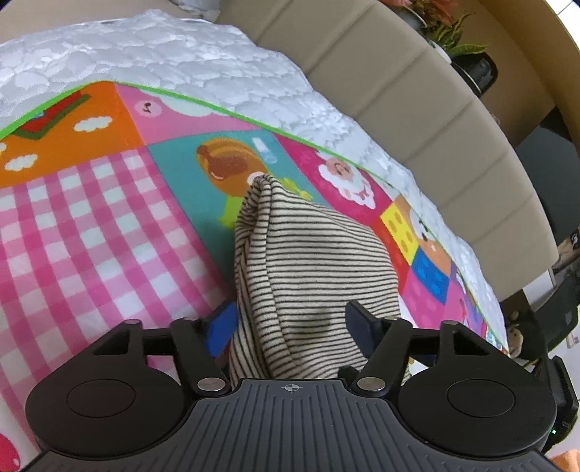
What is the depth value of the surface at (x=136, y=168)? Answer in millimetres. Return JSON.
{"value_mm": 203}
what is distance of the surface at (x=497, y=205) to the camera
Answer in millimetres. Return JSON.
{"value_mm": 680}
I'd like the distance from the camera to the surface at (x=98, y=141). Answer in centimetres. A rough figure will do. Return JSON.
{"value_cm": 19}
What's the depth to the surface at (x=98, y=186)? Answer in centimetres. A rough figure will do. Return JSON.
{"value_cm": 17}
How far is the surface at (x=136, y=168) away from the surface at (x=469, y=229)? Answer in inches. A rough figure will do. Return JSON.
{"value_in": 36}
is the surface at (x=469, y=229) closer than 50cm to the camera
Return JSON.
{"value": false}
